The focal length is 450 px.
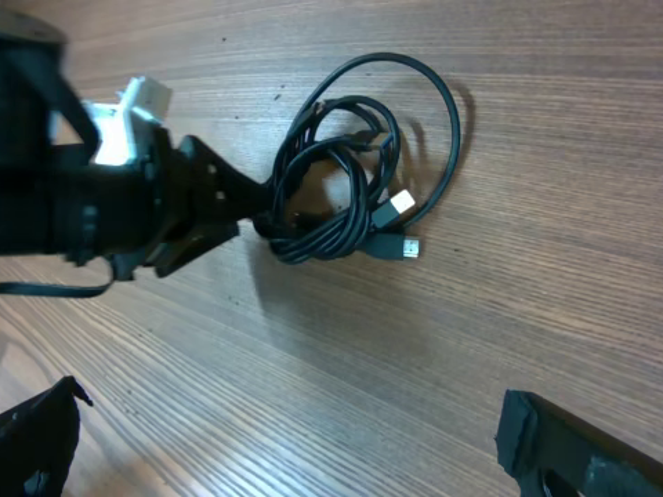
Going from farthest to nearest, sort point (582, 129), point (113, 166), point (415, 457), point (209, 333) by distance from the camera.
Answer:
point (209, 333)
point (415, 457)
point (582, 129)
point (113, 166)

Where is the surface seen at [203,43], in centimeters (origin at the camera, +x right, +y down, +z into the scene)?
(-13.4, -21.4, 45.6)

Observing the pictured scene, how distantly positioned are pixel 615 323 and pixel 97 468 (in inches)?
19.23

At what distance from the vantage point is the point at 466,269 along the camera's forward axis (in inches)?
11.77

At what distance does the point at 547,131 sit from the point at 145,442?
1.413ft

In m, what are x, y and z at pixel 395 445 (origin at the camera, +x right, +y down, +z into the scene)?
(0.043, 0.133, 0.305)

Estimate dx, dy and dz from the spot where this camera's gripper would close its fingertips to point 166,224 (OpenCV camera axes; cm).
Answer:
(-8.7, -4.8, 15.5)

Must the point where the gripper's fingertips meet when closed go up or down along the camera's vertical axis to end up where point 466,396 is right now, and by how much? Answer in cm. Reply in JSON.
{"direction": "down", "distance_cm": 5.9}

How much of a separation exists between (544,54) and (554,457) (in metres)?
0.281

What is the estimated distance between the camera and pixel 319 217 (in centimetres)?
35.6

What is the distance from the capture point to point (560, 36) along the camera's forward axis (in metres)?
0.289

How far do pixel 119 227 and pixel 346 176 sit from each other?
17.4cm

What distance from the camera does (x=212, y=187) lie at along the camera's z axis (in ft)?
0.914

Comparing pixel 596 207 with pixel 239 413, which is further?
pixel 239 413

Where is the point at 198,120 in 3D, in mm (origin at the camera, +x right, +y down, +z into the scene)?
(-136, -130, 444)

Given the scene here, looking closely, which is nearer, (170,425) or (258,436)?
(258,436)

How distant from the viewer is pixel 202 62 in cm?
45.3

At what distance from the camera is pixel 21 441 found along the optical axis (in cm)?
7.1

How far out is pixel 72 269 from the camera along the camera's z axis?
52.1cm

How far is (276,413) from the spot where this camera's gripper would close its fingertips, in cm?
27.9

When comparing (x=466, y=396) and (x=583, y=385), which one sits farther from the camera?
(x=466, y=396)

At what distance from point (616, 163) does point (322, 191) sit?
0.634 feet

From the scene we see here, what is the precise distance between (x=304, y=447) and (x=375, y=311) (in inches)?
4.68

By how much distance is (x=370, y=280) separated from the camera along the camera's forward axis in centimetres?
33.0

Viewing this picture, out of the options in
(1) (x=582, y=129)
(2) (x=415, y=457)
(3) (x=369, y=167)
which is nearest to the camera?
(1) (x=582, y=129)

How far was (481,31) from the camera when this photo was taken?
314mm

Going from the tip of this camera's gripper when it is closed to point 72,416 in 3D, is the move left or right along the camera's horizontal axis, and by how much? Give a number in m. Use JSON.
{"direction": "left", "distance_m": 0.047}
